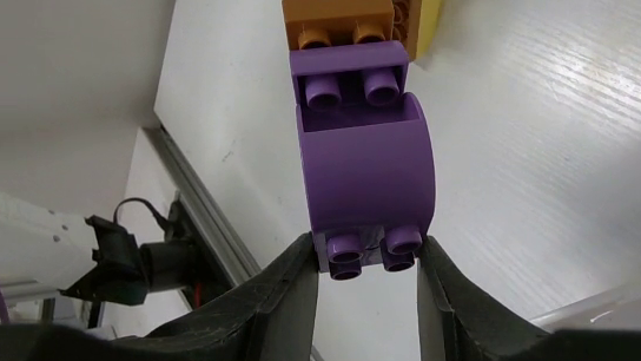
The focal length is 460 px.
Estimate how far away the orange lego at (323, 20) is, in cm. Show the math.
True span ≈ 3.0 cm
Endpoints: (285, 24), (393, 13)
Apparent span = sqrt((393 - 285)^2 + (24 - 13)^2) = 109 px
Distance = focal length * true span / apparent span = 460 * 3.0 / 109 = 12.7 cm
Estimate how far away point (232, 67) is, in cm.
54.3
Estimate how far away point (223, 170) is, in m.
0.559
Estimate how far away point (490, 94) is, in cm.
29.4
